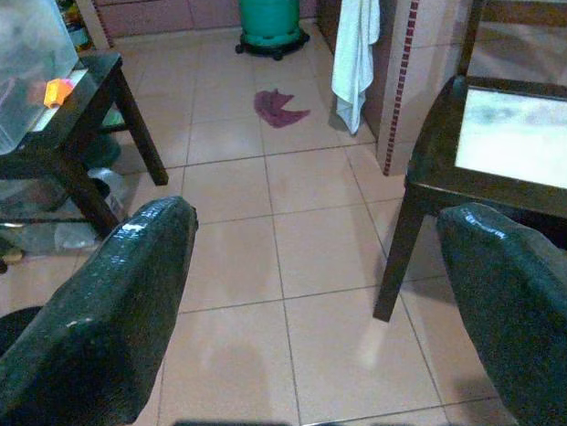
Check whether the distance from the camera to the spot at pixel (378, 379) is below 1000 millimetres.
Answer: Yep
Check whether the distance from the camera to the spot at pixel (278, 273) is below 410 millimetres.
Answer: Nope
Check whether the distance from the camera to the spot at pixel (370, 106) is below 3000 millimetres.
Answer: Yep
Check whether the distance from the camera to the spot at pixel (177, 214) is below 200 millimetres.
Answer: Yep
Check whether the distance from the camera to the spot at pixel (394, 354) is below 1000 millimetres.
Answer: Yep
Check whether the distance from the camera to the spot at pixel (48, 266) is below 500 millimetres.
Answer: Nope
